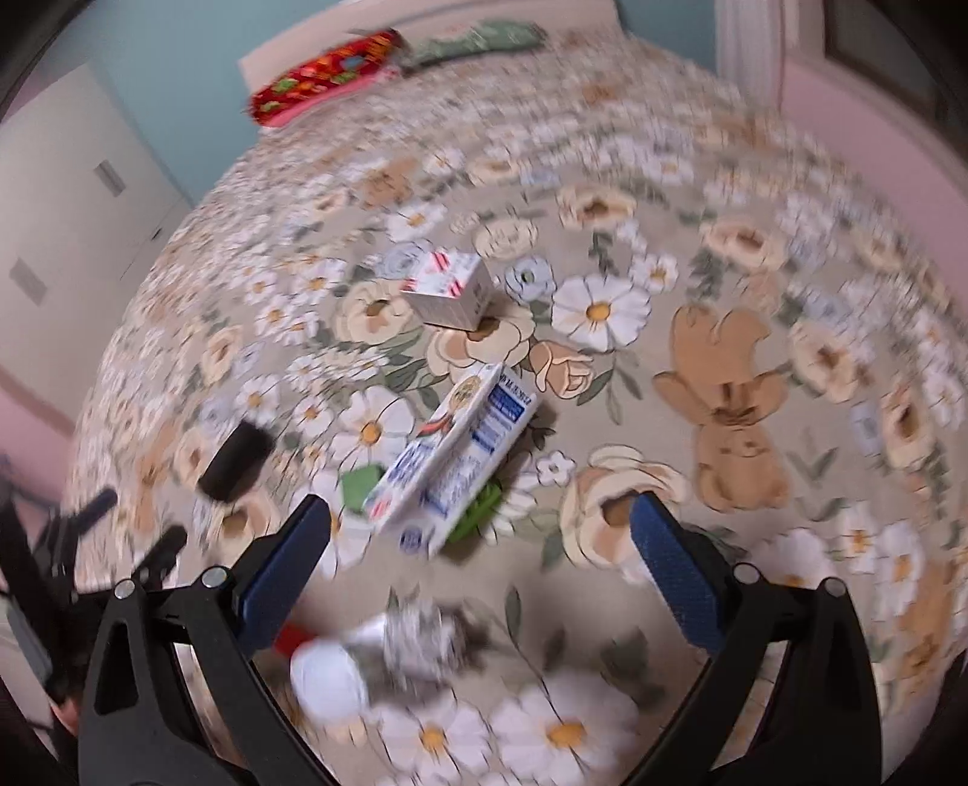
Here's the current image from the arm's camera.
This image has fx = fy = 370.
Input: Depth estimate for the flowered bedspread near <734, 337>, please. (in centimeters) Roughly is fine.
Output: 23
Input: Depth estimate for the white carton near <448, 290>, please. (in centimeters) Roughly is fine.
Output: 26
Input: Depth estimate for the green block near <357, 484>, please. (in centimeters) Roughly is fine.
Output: 23
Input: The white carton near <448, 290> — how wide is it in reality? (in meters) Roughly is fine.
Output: 0.07
